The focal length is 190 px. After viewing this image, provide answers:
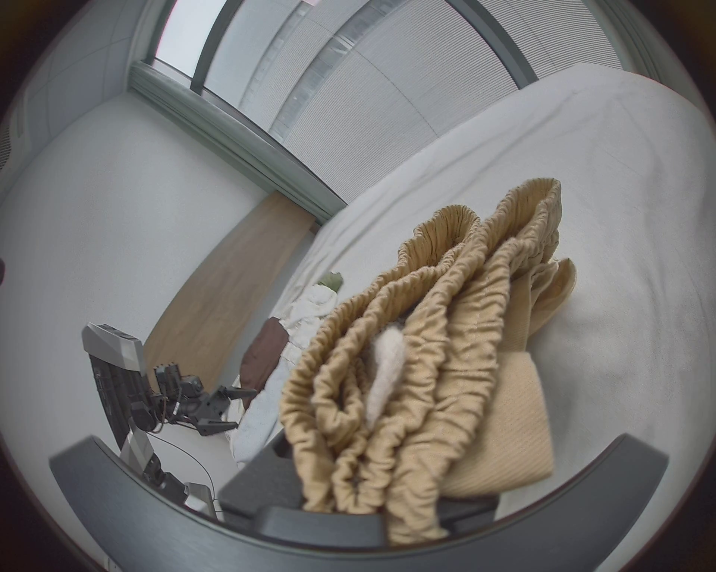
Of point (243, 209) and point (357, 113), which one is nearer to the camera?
point (357, 113)

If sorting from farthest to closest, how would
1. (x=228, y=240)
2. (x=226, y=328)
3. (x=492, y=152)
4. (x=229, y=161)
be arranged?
(x=229, y=161) > (x=228, y=240) > (x=226, y=328) > (x=492, y=152)

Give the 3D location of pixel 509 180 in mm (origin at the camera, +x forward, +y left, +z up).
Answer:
(265, -278, 195)

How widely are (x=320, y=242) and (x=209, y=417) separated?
100.8cm

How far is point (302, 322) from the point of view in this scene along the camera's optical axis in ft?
1.57

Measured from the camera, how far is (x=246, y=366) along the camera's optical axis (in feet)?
1.90

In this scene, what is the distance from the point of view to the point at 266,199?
1242mm

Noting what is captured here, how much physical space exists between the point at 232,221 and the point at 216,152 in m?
0.64

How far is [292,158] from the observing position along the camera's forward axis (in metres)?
1.18

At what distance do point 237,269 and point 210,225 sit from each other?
381 mm

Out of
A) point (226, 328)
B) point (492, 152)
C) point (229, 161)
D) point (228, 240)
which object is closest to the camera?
point (492, 152)

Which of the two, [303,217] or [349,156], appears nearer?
[349,156]

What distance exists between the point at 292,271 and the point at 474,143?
1.18m

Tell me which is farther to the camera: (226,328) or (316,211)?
(316,211)

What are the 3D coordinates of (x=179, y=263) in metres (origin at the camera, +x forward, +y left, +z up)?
(0.833, 0.987, 0.131)

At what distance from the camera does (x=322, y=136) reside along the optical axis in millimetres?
1040

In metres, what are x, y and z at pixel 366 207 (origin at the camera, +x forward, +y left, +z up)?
(0.867, -0.042, 0.373)

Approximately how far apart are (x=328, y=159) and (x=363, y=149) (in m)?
0.26

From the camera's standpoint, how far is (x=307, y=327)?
464 mm

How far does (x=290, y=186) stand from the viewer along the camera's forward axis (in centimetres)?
124.4

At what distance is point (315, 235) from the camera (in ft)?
4.95

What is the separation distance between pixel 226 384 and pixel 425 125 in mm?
1706

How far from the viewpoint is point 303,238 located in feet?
4.61
